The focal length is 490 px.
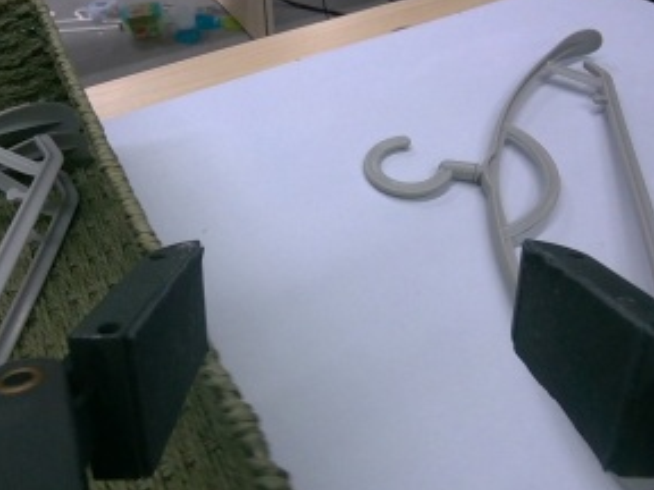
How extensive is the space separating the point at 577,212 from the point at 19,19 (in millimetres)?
383

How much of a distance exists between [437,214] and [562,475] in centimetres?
17.0

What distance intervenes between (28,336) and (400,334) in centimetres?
20.3

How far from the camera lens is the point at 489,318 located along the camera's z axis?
0.923ft

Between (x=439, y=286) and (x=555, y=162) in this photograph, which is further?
(x=555, y=162)

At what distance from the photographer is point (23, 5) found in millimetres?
295

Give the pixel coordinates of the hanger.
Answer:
[523,180]

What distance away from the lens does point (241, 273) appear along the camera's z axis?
0.301 m

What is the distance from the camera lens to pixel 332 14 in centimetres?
195.8

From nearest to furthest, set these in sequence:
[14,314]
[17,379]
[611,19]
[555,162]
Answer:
[17,379] → [14,314] → [555,162] → [611,19]

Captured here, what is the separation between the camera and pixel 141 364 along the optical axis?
0.071m

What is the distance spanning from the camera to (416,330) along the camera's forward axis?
27.6cm

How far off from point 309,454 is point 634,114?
0.384 m

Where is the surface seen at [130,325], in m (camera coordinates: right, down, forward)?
(-0.028, 0.011, 0.069)

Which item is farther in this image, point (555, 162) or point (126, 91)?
point (126, 91)

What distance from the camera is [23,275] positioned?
0.961ft

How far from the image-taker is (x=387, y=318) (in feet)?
0.920

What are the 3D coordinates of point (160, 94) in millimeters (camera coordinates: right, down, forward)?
(-158, -143, 462)
